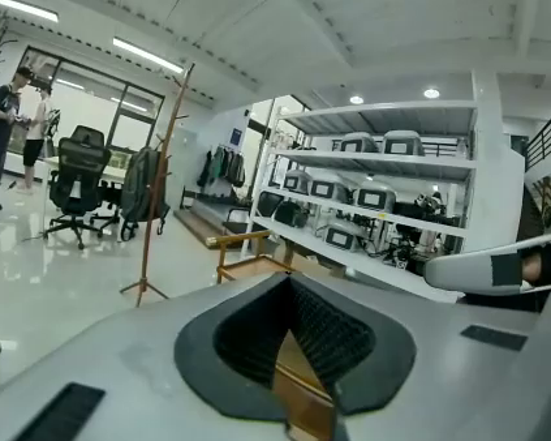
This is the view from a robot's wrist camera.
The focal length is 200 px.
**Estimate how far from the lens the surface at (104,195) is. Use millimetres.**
1919 millimetres

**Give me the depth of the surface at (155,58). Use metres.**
1.982 metres

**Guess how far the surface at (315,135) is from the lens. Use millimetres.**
2368 millimetres

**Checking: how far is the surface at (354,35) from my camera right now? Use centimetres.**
144.6 centimetres

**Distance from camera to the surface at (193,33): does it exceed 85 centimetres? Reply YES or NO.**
YES

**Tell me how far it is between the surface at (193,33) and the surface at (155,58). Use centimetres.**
67.9 centimetres

